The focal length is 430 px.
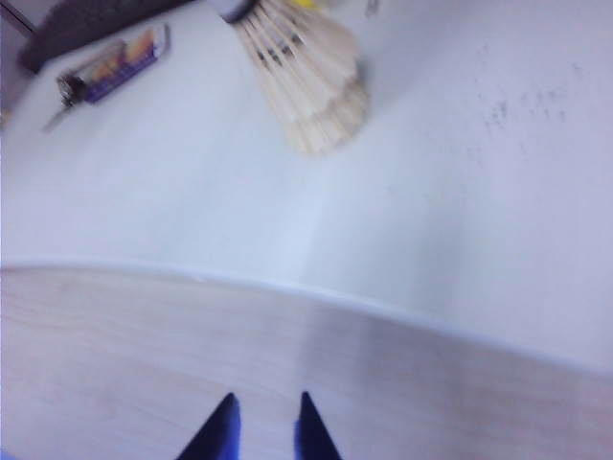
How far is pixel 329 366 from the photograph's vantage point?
0.27 metres

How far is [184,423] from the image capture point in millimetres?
296

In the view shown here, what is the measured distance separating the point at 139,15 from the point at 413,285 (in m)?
0.49

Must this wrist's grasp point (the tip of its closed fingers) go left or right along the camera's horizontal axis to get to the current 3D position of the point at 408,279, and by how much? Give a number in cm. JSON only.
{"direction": "right", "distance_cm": 5.4}

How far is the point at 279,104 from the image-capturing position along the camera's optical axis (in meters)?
0.25

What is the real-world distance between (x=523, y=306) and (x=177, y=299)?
0.878 feet

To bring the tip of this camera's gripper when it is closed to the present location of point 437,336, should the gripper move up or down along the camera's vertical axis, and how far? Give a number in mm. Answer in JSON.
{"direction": "down", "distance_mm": 23}

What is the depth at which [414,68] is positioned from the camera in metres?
0.27

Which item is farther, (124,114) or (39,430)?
(124,114)

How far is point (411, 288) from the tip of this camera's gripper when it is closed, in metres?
0.12

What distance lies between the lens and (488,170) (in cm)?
21.1

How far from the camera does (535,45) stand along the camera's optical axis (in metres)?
0.23

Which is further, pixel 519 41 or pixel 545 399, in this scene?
pixel 519 41

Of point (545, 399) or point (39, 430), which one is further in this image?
point (39, 430)

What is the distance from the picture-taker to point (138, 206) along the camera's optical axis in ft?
1.13

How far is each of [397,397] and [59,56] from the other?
2.112 ft

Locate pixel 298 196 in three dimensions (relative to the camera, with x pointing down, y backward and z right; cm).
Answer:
(-1.9, -26.5, -0.8)

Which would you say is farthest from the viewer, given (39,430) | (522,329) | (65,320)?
(65,320)

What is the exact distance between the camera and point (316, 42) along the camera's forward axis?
230mm

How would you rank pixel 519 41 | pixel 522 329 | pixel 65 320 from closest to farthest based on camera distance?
pixel 522 329 < pixel 519 41 < pixel 65 320

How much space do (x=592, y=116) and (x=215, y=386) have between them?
27.0 cm

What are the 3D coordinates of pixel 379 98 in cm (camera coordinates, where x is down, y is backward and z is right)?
(-8.1, -27.2, 4.2)

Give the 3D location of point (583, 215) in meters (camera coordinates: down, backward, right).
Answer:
(-0.006, -0.180, 0.112)

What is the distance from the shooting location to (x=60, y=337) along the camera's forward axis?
0.41 meters

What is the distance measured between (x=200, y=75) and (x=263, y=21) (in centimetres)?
20.1

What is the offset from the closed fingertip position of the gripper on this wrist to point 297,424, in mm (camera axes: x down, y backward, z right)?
(78, -162, 0)
